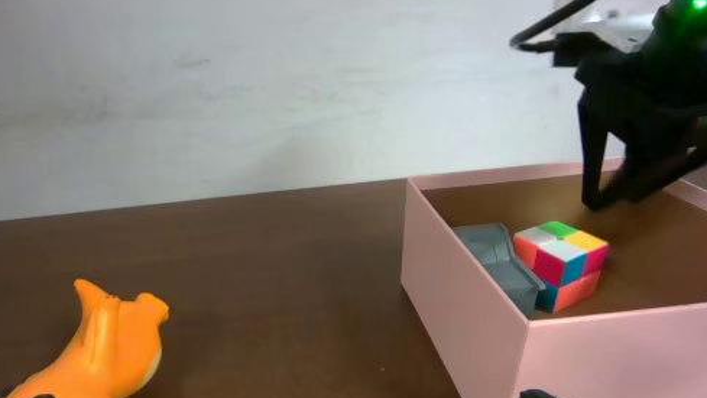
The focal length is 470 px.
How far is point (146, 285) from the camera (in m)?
0.452
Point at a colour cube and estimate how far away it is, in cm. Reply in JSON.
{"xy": [560, 251], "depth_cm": 34.7}
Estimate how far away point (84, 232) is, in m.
0.559
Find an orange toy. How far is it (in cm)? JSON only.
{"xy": [104, 366], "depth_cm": 27.8}
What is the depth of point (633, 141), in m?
0.271
